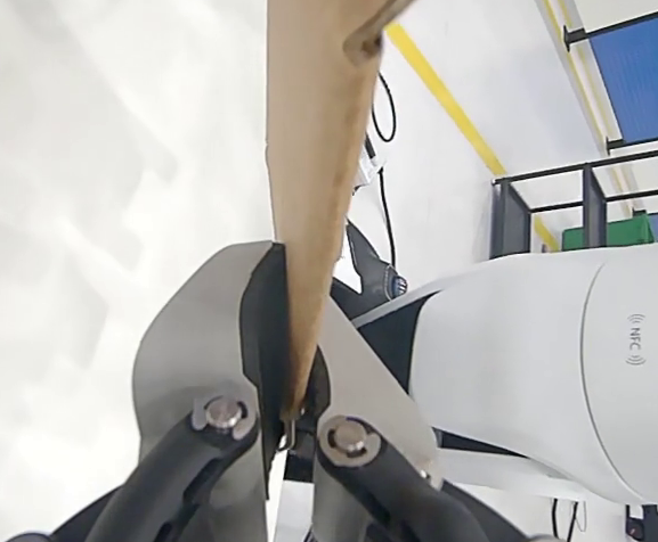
**Tell me how far into the scene point (x=506, y=267) sits, measured from the camera. Give it in cm.**
53.2

**Between point (x=177, y=424) and point (x=378, y=142), which is at greater depth?**
point (x=378, y=142)

**Is it the case that point (x=188, y=10) lies farther from the camera than point (x=553, y=227)? (yes/no)**
no

**How far is point (x=647, y=501) from me, looking through this camera, in cm?**
44.4

**Tell me the distance from the viewpoint to point (x=503, y=41). Give it in cm.**
280.8

**I need the actual distance from point (x=553, y=227) to point (x=378, y=142), not the on-screen one. Give it in cm.**
160.5

